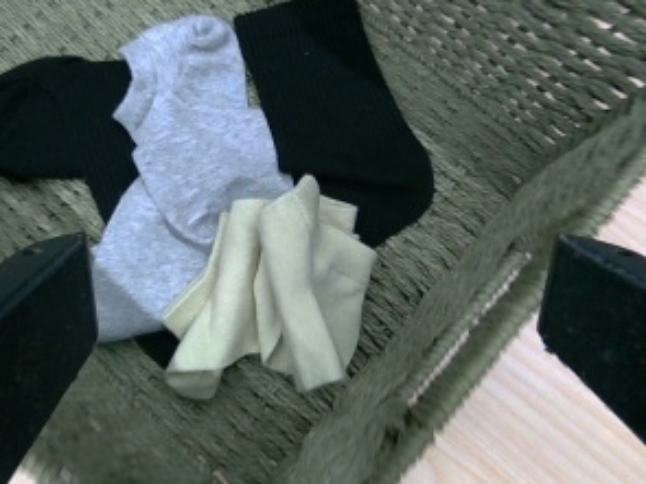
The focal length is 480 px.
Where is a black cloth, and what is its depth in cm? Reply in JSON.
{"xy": [344, 139], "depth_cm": 26.5}
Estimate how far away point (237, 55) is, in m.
0.277
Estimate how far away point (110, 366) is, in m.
0.251
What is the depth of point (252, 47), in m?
0.278
